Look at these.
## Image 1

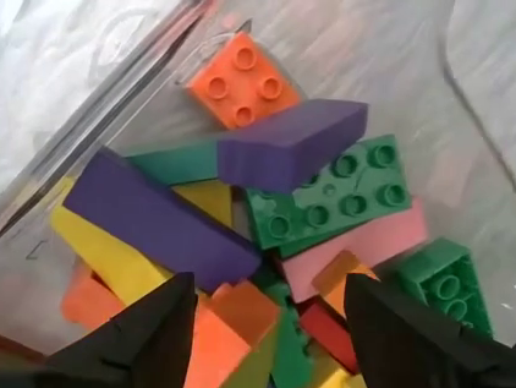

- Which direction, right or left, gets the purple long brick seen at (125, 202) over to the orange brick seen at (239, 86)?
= right
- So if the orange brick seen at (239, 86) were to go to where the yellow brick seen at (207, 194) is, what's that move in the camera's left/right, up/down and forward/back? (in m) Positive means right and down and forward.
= [-0.013, +0.045, -0.002]
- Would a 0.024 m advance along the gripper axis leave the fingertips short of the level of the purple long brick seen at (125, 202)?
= Yes
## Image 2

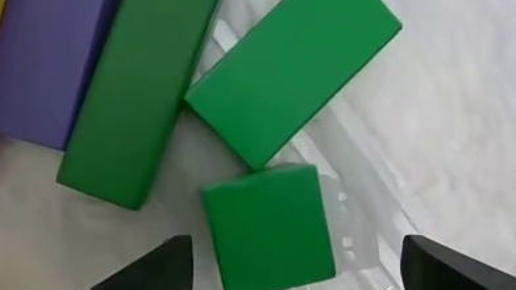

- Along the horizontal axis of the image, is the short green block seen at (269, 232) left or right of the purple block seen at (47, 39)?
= right
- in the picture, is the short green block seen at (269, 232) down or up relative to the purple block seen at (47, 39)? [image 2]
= down
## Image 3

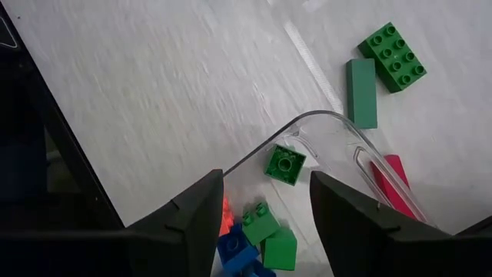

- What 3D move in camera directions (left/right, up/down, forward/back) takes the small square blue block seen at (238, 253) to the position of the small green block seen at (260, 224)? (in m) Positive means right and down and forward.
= [+0.021, -0.025, +0.008]
